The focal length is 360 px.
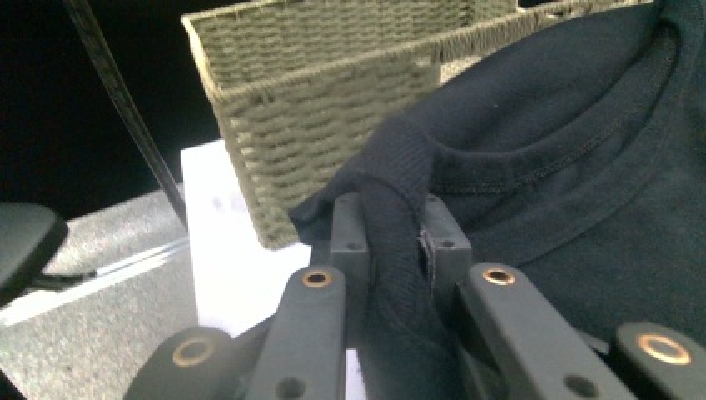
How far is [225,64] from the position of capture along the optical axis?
1.376ft

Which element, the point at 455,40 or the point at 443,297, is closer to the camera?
the point at 443,297

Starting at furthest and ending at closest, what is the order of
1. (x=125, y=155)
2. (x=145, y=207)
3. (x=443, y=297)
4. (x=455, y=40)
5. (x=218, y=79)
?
(x=145, y=207)
(x=125, y=155)
(x=218, y=79)
(x=455, y=40)
(x=443, y=297)

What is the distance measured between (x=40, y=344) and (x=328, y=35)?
1265 mm

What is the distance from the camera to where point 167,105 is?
3.635 feet

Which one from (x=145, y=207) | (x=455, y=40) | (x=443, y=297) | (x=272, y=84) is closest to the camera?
(x=443, y=297)

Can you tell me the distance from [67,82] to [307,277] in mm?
1317

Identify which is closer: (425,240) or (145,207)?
(425,240)

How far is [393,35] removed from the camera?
486 mm

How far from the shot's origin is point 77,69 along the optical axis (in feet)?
3.39

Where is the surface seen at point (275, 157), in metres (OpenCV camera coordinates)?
(-0.048, -0.026, 0.227)

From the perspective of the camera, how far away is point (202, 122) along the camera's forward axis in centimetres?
117.7

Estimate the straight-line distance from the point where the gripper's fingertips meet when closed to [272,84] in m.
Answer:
0.13

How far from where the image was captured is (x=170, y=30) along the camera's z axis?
1003 mm

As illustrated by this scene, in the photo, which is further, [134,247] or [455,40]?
[134,247]

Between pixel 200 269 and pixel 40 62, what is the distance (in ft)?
3.72

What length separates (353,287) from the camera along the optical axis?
0.08 meters

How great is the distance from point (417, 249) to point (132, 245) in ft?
5.07

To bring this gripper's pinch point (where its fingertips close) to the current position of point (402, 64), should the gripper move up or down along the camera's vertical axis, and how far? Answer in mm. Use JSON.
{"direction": "up", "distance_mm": 92}

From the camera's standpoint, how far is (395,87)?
9.30 inches

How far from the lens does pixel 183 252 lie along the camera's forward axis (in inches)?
50.79

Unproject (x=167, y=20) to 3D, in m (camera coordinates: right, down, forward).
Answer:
(-0.509, -0.491, 0.988)

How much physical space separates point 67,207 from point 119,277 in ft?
0.98

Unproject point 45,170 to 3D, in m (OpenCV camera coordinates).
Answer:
(-0.976, -0.091, 1.142)

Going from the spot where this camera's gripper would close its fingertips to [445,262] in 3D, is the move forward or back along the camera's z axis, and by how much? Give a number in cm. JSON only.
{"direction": "back", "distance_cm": 3.3}

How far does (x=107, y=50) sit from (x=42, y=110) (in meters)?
0.98

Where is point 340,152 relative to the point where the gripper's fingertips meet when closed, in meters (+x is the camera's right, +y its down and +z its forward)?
(-0.017, -0.038, 0.133)
